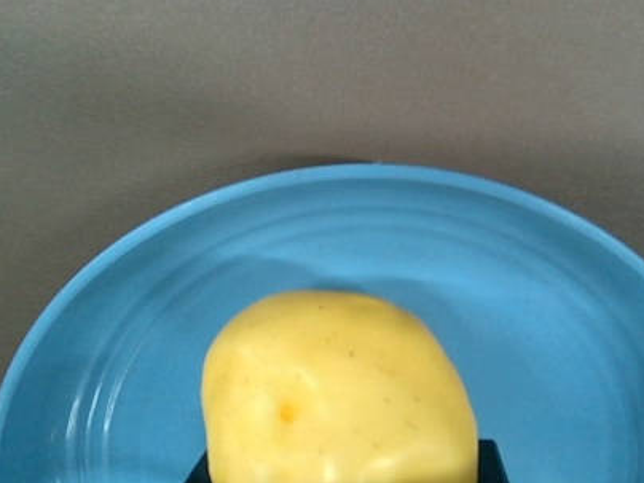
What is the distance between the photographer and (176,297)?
162mm

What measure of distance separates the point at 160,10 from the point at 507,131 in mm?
87

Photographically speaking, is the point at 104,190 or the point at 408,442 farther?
the point at 104,190

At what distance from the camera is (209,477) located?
137mm

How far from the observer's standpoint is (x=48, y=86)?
0.513ft

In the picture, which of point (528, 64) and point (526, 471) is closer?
point (528, 64)

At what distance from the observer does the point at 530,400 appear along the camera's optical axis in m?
0.163

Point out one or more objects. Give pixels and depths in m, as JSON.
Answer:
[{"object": "potato", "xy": [340, 450], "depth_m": 0.121}, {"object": "blue plate", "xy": [603, 340], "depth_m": 0.154}]

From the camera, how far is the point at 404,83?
0.486 feet

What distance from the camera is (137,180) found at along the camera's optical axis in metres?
0.161

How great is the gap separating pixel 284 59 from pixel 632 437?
0.445 feet

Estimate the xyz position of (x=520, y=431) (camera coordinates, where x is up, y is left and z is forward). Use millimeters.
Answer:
(-53, -55, 165)

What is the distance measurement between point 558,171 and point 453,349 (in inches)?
2.12

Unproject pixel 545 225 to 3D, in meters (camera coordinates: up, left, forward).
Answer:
(0.004, -0.051, 0.137)

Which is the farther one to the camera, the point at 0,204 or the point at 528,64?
the point at 0,204

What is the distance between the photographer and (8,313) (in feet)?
0.574

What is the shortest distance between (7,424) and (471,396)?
0.382 ft

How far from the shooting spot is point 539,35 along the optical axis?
14.2cm
